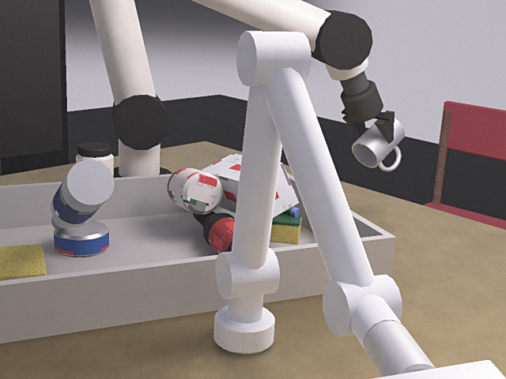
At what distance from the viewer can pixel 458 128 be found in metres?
2.627

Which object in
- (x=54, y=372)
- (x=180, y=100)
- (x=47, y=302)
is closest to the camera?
(x=54, y=372)

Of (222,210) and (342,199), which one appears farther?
(222,210)

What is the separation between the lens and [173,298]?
0.941 metres

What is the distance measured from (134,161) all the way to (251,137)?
0.673m

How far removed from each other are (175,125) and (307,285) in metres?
5.054

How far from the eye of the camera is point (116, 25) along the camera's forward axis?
1.331 m

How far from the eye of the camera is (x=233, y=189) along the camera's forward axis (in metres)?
1.176

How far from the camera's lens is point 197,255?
114.7 cm

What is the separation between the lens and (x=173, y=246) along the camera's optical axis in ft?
3.863

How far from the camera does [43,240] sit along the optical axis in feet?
3.856

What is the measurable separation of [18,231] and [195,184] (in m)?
0.312

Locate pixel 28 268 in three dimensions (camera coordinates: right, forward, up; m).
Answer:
(-0.304, 0.984, -0.107)

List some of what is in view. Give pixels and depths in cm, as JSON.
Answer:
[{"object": "mug", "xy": [378, 147], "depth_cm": 151.1}, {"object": "bottle", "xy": [81, 194], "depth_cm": 91.5}]

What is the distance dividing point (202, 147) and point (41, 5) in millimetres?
653

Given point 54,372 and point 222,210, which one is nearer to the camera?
point 54,372

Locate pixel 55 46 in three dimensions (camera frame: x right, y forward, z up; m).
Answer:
(-0.359, 1.320, 0.261)

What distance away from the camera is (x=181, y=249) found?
1166 millimetres
